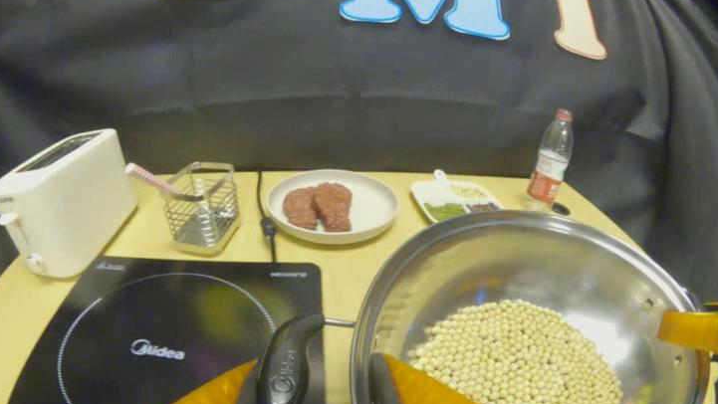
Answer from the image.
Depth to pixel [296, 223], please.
Close to 479 millimetres.

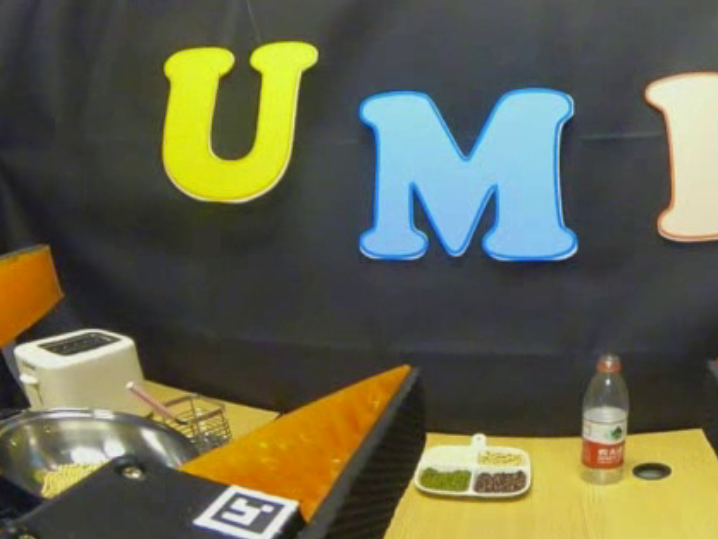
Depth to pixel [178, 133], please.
Close to 1012 millimetres.

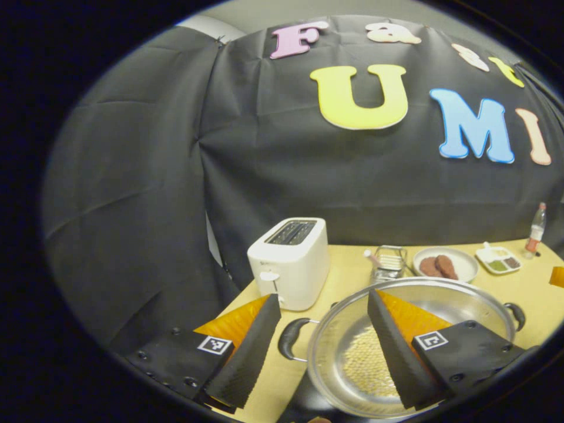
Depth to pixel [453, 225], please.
Close to 478 millimetres.

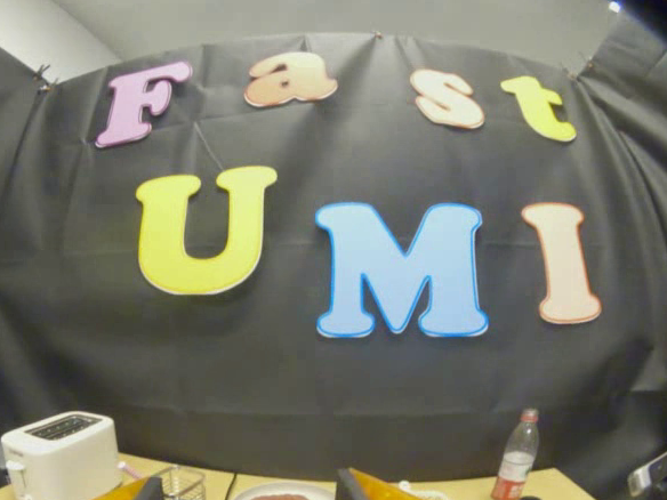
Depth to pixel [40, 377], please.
Close to 694 millimetres.

